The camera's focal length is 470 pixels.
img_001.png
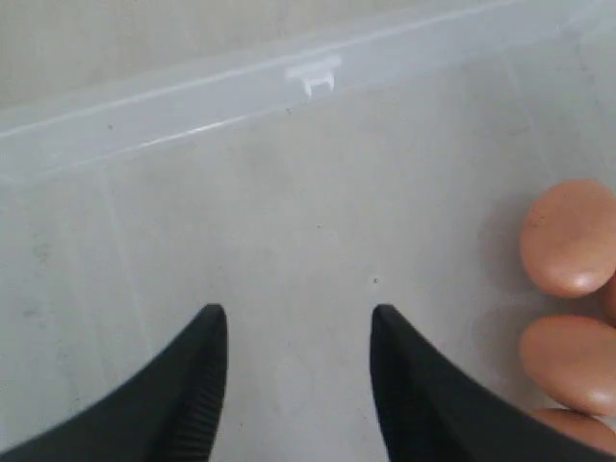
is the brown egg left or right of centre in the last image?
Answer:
right
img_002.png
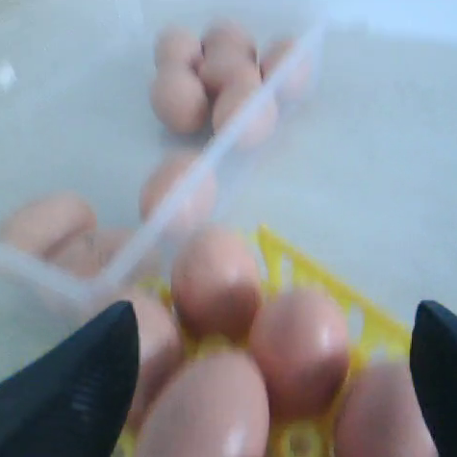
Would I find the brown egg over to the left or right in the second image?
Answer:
right
